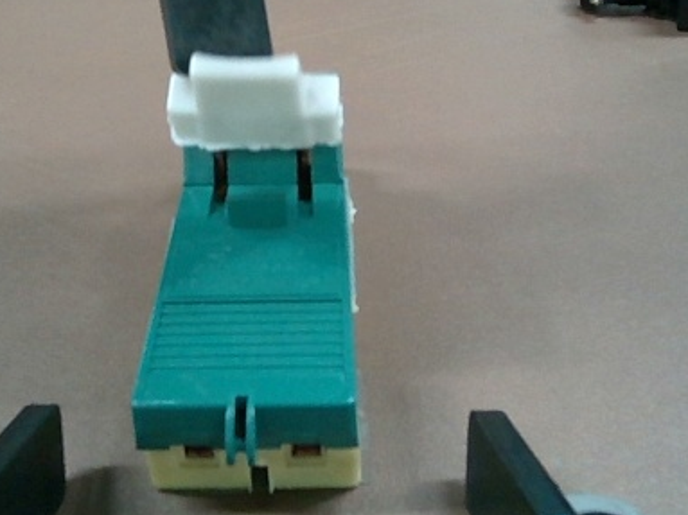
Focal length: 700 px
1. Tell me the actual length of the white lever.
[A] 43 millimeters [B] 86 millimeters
A
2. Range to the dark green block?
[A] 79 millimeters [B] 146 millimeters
B
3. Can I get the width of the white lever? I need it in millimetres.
24 millimeters
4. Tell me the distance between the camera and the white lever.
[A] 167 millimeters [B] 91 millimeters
A
